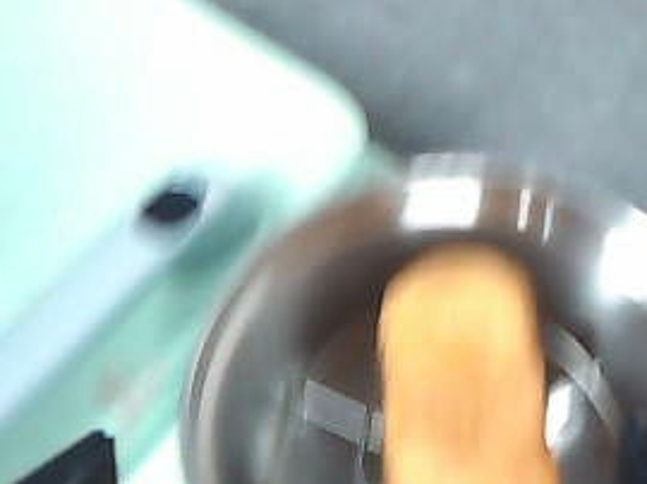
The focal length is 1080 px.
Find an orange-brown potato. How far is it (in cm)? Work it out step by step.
Position in the image: (470, 473)
Endpoints: (387, 422), (542, 416)
Apparent size = sqrt((542 - 387)**2 + (422 - 416)**2) = 155 px
Real size ~ 4.2 cm
Depth = focal length * real size / apparent size = 1080 * 4.2 / 155 = 29.3 cm
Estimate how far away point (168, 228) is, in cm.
32.5
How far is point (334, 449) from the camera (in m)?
0.339
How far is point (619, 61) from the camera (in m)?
0.512
